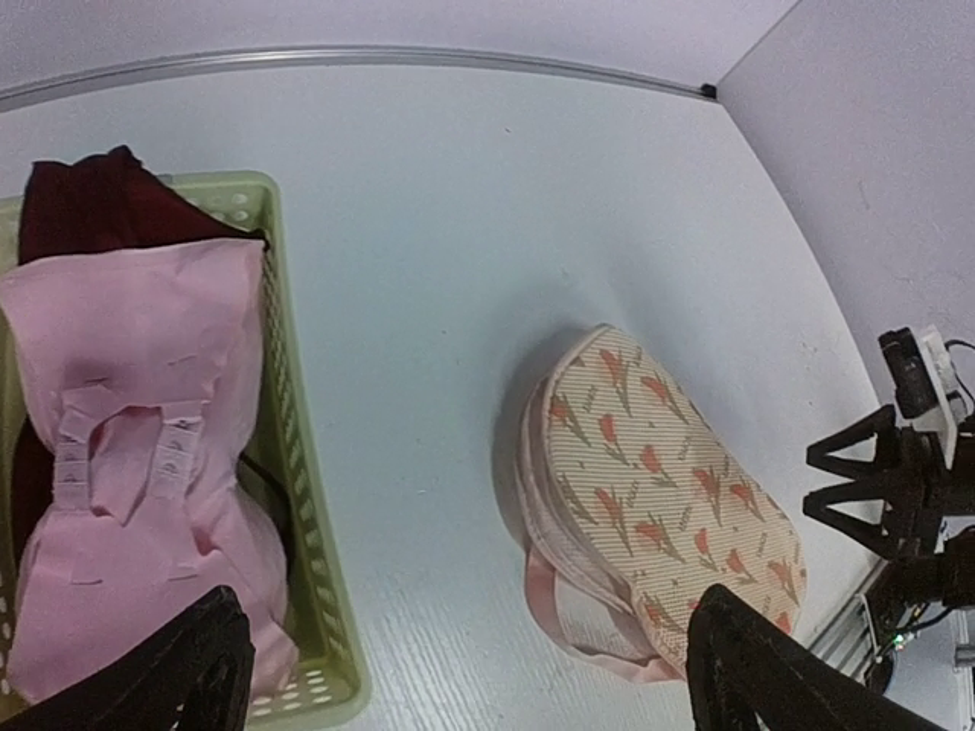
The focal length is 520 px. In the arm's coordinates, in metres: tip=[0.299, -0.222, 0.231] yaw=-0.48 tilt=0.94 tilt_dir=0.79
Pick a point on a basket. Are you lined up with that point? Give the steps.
Basket: at (326, 693)
Spot straight below the gripper: (351, 599)
Gap right in the picture ≈ -0.008 m
Gap up in the picture ≈ -0.049 m
Picture right, in the arm's axes = (cos(yaw), sin(yaw)) = (cos(-0.48), sin(-0.48)) = (0.887, -0.462)
Picture up, in the arm's axes = (-sin(yaw), cos(yaw)) = (0.462, 0.887)
Move = gap right × picture right + gap up × picture up = -0.008 × (0.887, -0.462) + (-0.049) × (0.462, 0.887) = (-0.030, -0.040) m
Target = tip + move = (0.299, -0.222) + (-0.030, -0.040) = (0.269, -0.262) m
Distance to move = √((-0.030)² + (-0.040)²) = 0.050 m
Lined up (within 0.02 m)? 0.050 ≥ 0.02, so no
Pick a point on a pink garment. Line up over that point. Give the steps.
Pink garment: at (140, 341)
Spot straight below the gripper: (351, 599)
Gap right in the picture ≈ -0.126 m
Gap up in the picture ≈ 0.120 m
Picture right, in the arm's axes = (cos(yaw), sin(yaw)) = (cos(-0.48), sin(-0.48)) = (0.887, -0.462)
Picture up, in the arm's axes = (-sin(yaw), cos(yaw)) = (0.462, 0.887)
Move = gap right × picture right + gap up × picture up = -0.126 × (0.887, -0.462) + 0.120 × (0.462, 0.887) = (-0.056, 0.165) m
Target = tip + move = (0.299, -0.222) + (-0.056, 0.165) = (0.243, -0.057) m
Distance to move = √((-0.056)² + 0.165²) = 0.174 m
Lined up before the move (within 0.02 m)? 0.174 ≥ 0.02, so no
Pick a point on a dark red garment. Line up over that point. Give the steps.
Dark red garment: at (99, 204)
Spot straight below the gripper: (351, 599)
Gap right in the picture ≈ -0.163 m
Gap up in the picture ≈ 0.178 m
Picture right, in the arm's axes = (cos(yaw), sin(yaw)) = (cos(-0.48), sin(-0.48)) = (0.887, -0.462)
Picture up, in the arm's axes = (-sin(yaw), cos(yaw)) = (0.462, 0.887)
Move = gap right × picture right + gap up × picture up = -0.163 × (0.887, -0.462) + 0.178 × (0.462, 0.887) = (-0.062, 0.233) m
Target = tip + move = (0.299, -0.222) + (-0.062, 0.233) = (0.237, 0.011) m
Distance to move = √((-0.062)² + 0.233²) = 0.241 m
Lined up before the move (within 0.02 m)? 0.241 ≥ 0.02, so no
